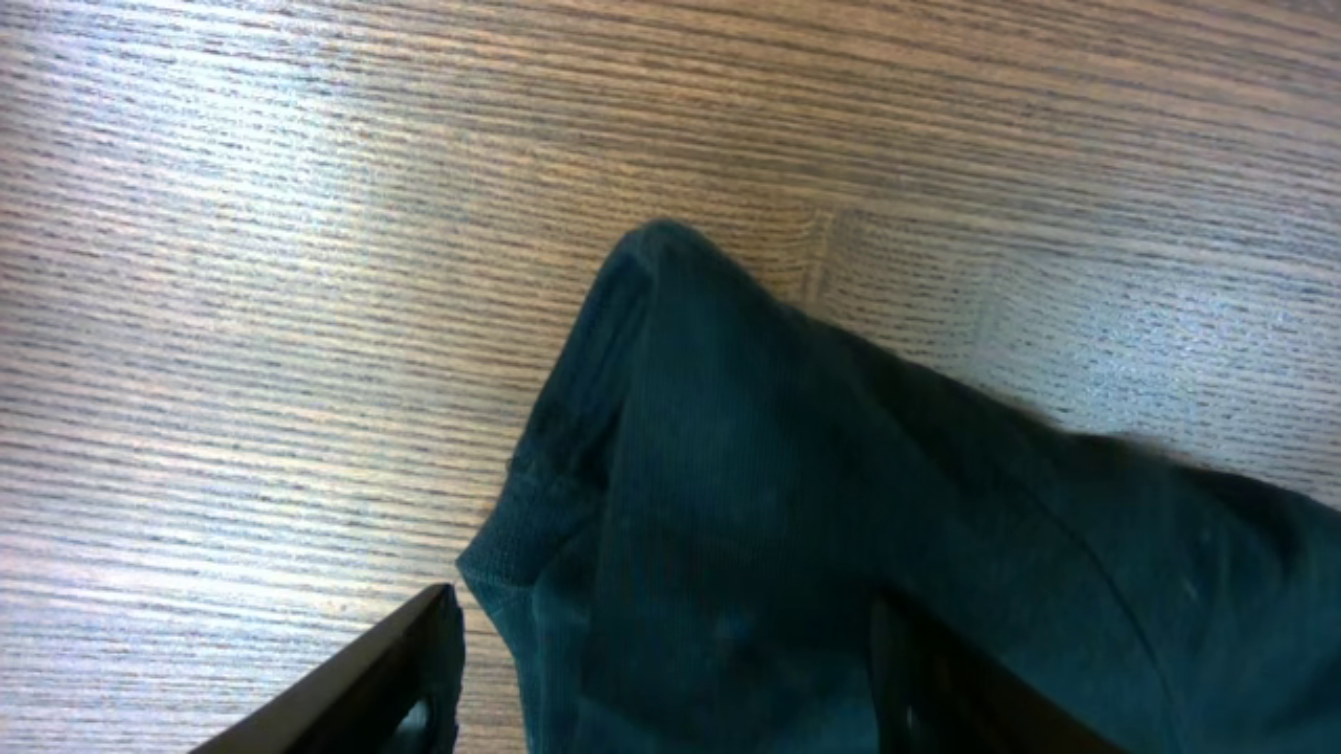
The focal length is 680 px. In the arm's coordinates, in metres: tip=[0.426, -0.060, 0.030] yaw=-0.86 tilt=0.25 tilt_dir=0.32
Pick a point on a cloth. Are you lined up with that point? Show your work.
Cloth: at (765, 480)
Going straight down, the gripper lands at: (653, 547)
Gap right in the picture ~ 0.019 m
Gap up in the picture ~ 0.011 m
Picture right, in the arm's axes = (cos(yaw), sin(yaw)) = (cos(-0.86), sin(-0.86)) = (0.652, -0.758)
Picture up, in the arm's axes = (-sin(yaw), cos(yaw)) = (0.758, 0.652)
Move = gap right * picture right + gap up * picture up = 0.019 * (0.652, -0.758) + 0.011 * (0.758, 0.652) = (0.021, -0.007) m
New position = tip + move = (0.426, -0.060) + (0.021, -0.007) = (0.447, -0.067) m
Length of the move = sqrt(0.021**2 + (-0.007)**2) = 0.022 m
Lined up (within 0.02 m)? 0.022 >= 0.02, so no
